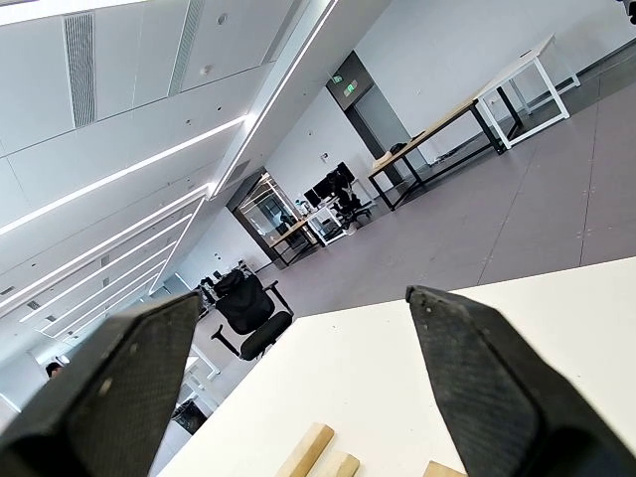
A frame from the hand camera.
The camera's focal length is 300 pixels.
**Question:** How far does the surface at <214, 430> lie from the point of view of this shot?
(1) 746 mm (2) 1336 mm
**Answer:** 1

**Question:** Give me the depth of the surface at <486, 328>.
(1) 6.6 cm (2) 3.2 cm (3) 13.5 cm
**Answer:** 1

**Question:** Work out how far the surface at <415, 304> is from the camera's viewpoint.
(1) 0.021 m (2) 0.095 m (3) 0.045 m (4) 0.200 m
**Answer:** 2

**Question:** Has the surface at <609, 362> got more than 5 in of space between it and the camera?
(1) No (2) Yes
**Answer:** 2

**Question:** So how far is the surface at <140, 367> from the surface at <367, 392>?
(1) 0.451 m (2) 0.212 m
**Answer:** 1

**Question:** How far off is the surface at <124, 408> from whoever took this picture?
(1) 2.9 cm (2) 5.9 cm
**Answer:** 2

